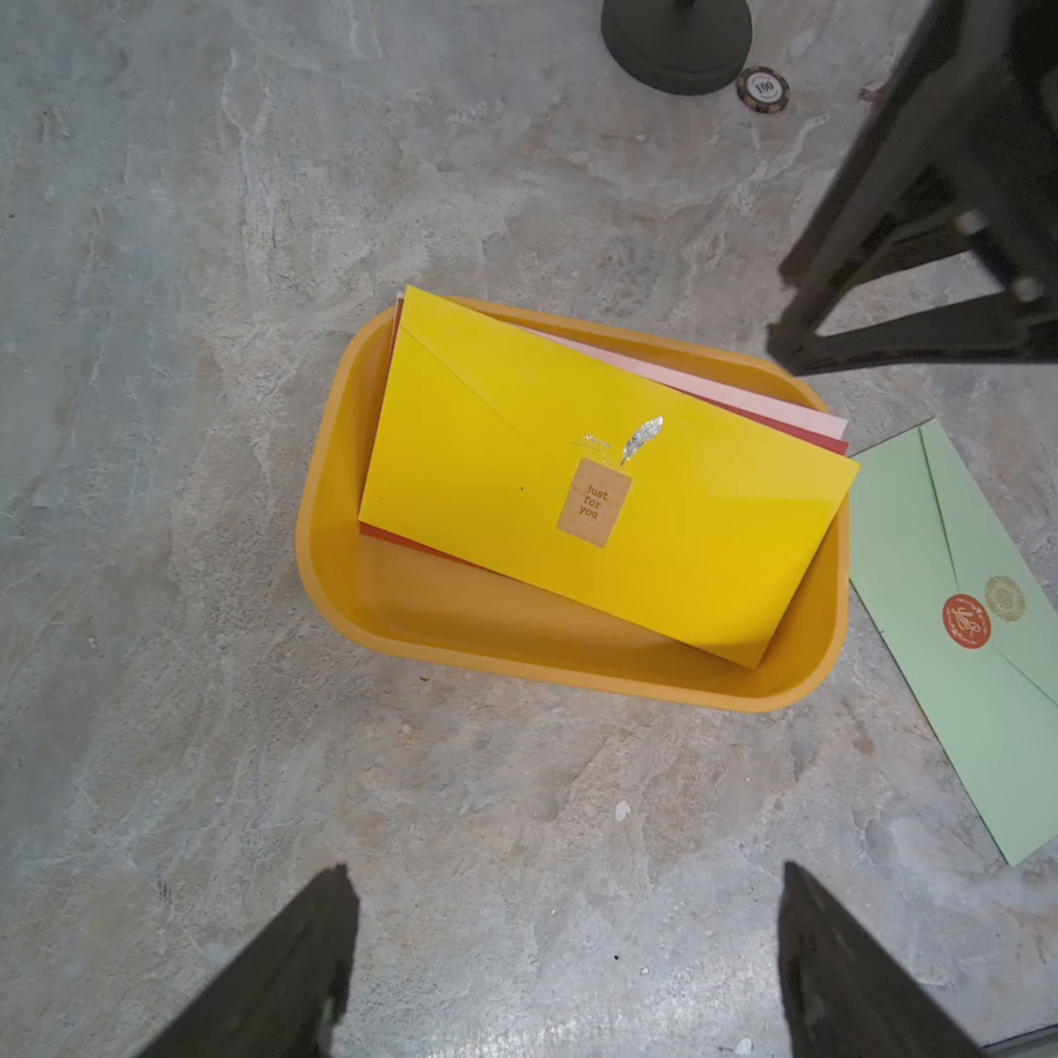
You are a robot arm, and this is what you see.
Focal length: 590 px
Swinging the camera left or right would put the pale green envelope near (1017, 707) farther from the centre of view. Which is it? Format: JSON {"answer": "left"}
If the yellow envelope near (682, 541) were shoved straight away from the pale green envelope near (1017, 707), which way would it slide in the camera's view, left or right? Format: JSON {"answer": "left"}
